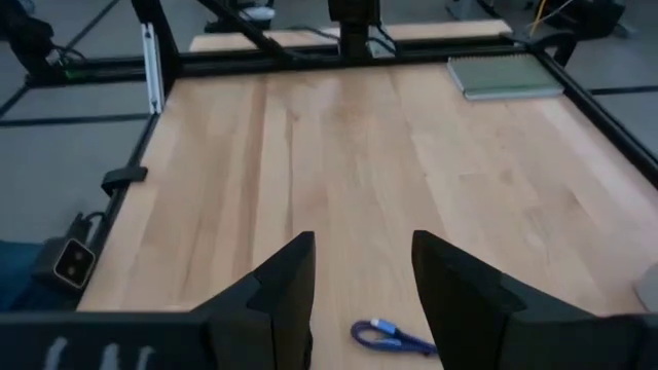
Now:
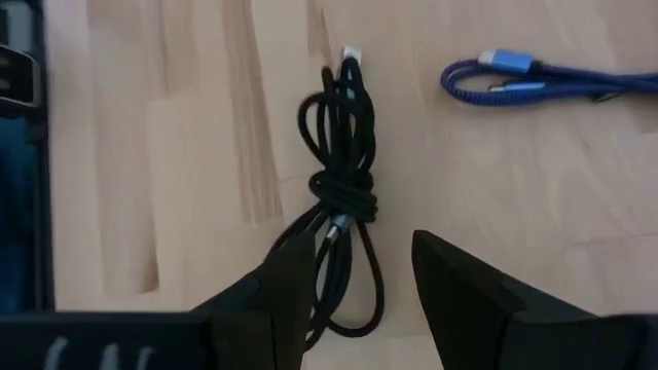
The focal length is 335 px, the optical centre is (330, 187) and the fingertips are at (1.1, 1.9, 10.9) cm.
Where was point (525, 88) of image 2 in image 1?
[393, 343]
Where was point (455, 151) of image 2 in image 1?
out of view
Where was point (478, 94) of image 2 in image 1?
[368, 342]
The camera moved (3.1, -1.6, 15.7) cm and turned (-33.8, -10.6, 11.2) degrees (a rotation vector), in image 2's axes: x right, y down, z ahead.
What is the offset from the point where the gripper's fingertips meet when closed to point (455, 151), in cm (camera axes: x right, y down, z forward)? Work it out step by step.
Same point in image 1: out of view, so can't triangulate
Depth by eye ≈ 17.5 cm
Right of the camera = (x − centre x) × depth / focal length = (455 − 330) × 17.5 / 335 = 6.5 cm
Down from the camera = (y − centre y) × depth / focal length = (151 − 187) × 17.5 / 335 = -1.9 cm
From the fingertips = (right, down, depth) − fingertips = (6.5, -1.9, 17.5) − (1.1, 1.9, 10.9) = (5.4, -3.8, 6.6) cm
Between the fingers? no
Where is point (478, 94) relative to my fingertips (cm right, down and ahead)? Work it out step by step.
Same point in image 1: (368, 342)
Lens distortion: small
Corrected for the turn = (368, 342) rotated by (33.8, 10.6, -11.2) degrees = (438, 121)
Disparity in x = 438 − 478 = -40 px
Pixels from centre = 438 − 330 = 108 px
Depth = (focal length × move right − pixels from centre × move ahead) / disparity = (335 × 3.1 − 108 × 15.7) / (-40) = (1038.5 − 1695.6) / (-40) = -657.1 / (-40) = 16.4 cm
Right of the camera = (x − centre x) × depth / focal length = (478 − 330) × 16.4 / 335 = 7.2 cm
Down from the camera = (y − centre y) × depth / focal length = (94 − 187) × 16.4 / 335 = -4.6 cm
From the fingertips = (right, down, depth) − fingertips = (7.2, -4.6, 16.4) − (1.1, 1.9, 10.9) = (6.1, -6.5, 5.5) cm
Between the fingers? no
